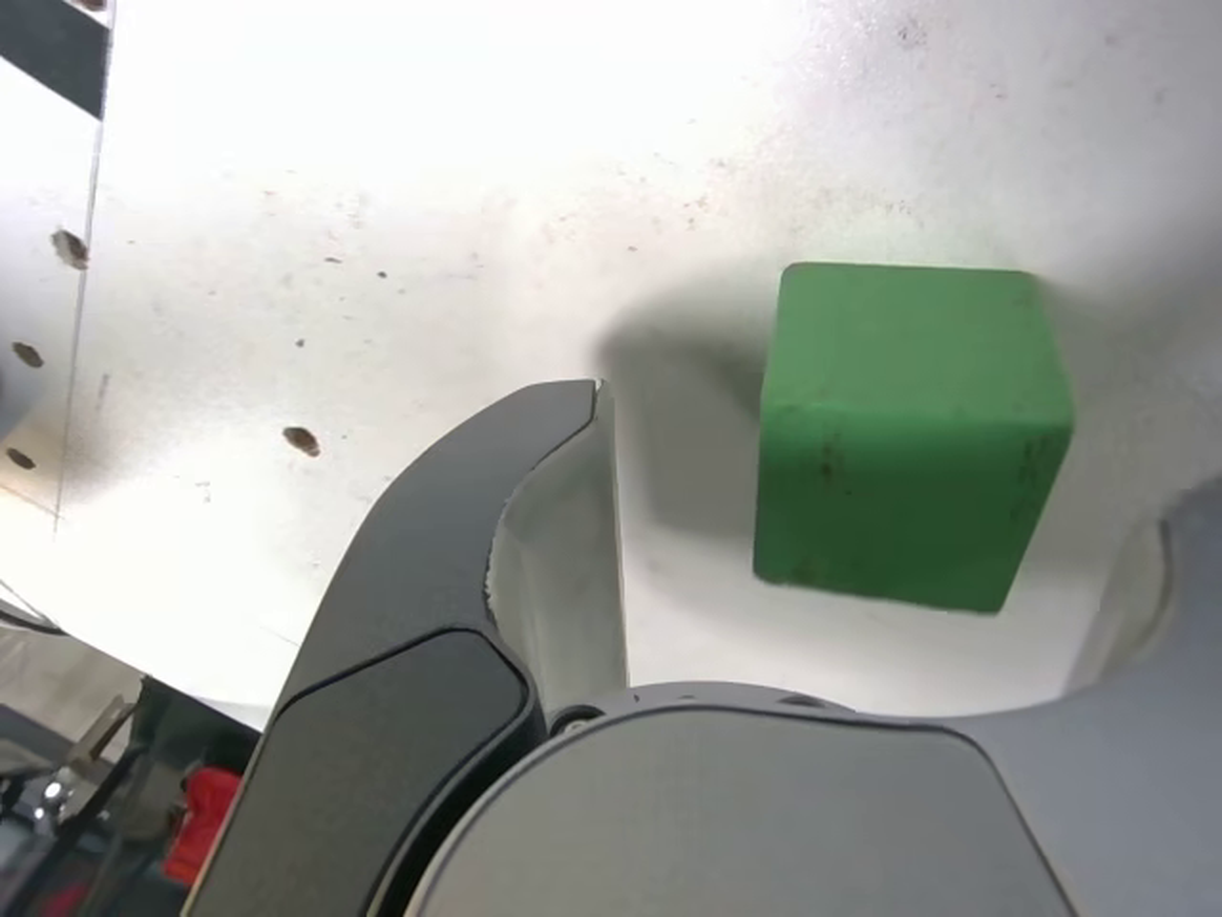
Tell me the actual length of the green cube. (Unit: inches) 2.1 inches
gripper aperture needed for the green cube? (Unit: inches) 1.5 inches
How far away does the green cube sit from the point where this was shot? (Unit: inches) 3.9 inches
